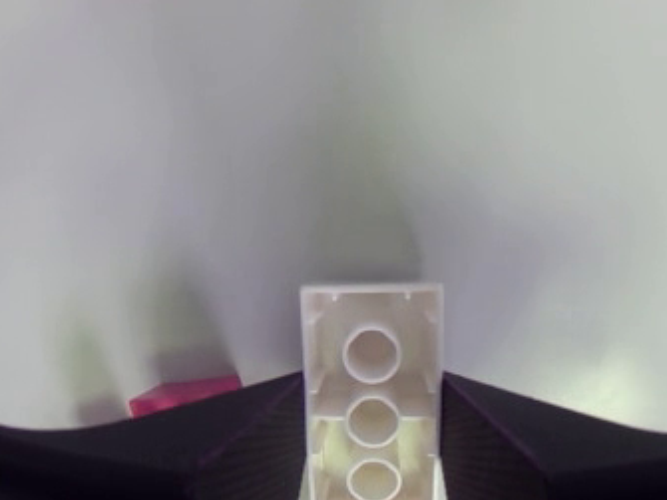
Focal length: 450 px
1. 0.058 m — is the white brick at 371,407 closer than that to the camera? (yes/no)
No.
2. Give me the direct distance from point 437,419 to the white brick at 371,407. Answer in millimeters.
15 mm.
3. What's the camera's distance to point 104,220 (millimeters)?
144 mm.
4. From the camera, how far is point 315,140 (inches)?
4.9 in.
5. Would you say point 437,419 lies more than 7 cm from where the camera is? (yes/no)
Yes.
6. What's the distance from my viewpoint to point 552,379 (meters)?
0.109 m.
